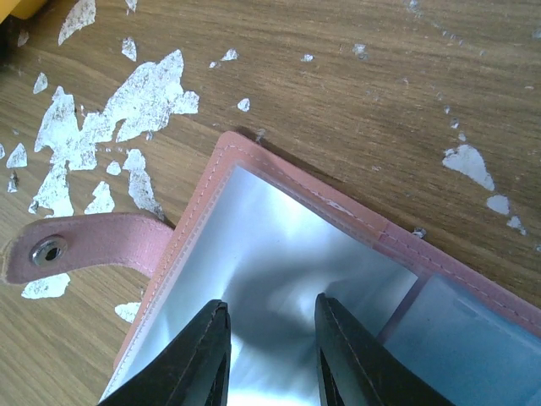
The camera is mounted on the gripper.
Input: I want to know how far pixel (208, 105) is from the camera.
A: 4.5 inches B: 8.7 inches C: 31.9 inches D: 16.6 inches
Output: A
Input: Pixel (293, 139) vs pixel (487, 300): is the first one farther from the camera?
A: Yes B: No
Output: A
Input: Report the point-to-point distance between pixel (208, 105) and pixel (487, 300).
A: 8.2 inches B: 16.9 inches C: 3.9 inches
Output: C
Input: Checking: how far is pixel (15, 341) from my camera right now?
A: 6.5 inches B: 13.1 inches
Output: A
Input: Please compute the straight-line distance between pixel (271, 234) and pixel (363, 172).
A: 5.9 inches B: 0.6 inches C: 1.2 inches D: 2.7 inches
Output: C
